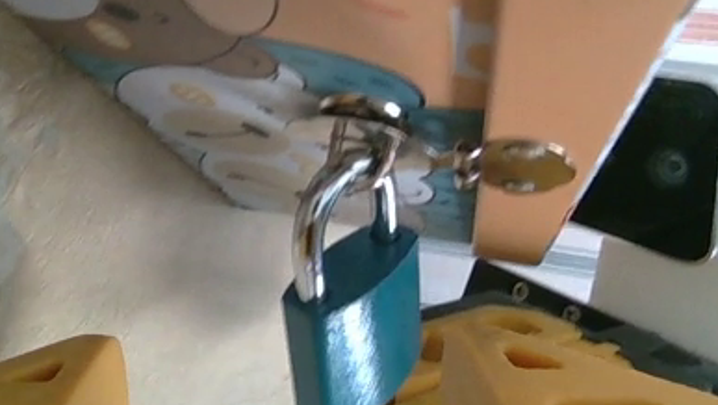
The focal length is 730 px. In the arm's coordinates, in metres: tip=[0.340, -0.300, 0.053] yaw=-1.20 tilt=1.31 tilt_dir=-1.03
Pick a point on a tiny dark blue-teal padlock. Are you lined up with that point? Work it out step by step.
Tiny dark blue-teal padlock: at (353, 335)
Spot straight below the gripper: (27, 325)
Gap right in the image ≈ 0.009 m
Gap up in the image ≈ 0.001 m
Image right, in the arm's axes = (cos(yaw), sin(yaw)) = (cos(-1.20), sin(-1.20)) = (0.362, -0.932)
Image up, in the arm's axes = (-sin(yaw), cos(yaw)) = (0.932, 0.362)
Move = gap right · image right + gap up · image up = 0.009 · (0.362, -0.932) + 0.001 · (0.932, 0.362) = (0.004, -0.008) m
New position = tip + move = (0.340, -0.300) + (0.004, -0.008) = (0.344, -0.308) m
Distance to move = √(0.004² + (-0.008)²) = 0.009 m
Lined up (within 0.02 m)? 0.009 < 0.02, so yes
